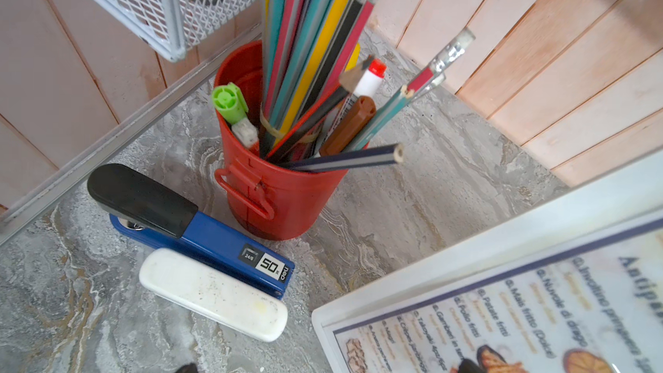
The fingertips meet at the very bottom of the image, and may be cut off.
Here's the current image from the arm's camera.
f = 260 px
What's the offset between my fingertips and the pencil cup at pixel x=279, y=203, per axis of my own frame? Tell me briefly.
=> You'd move 32 mm left, 20 mm up and 101 mm forward.
